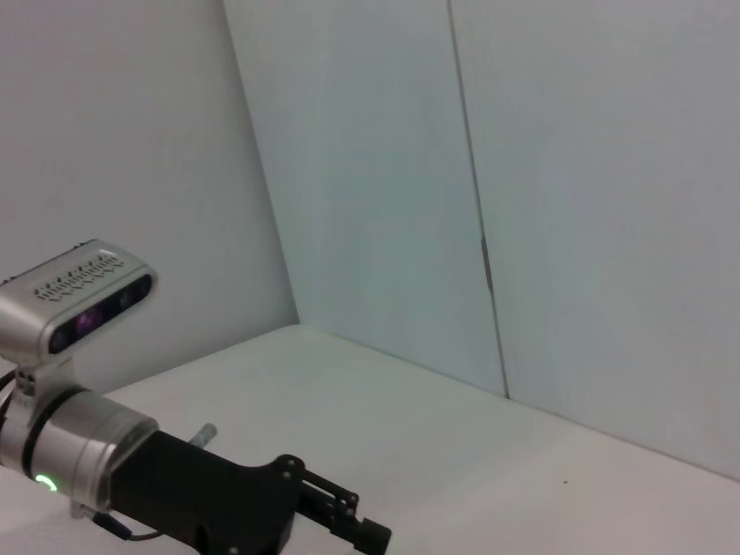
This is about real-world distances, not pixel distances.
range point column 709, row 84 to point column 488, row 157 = 7.3 inches
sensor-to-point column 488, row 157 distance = 22.5 inches
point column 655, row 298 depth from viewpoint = 19.4 inches
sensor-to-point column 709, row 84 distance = 16.7 inches
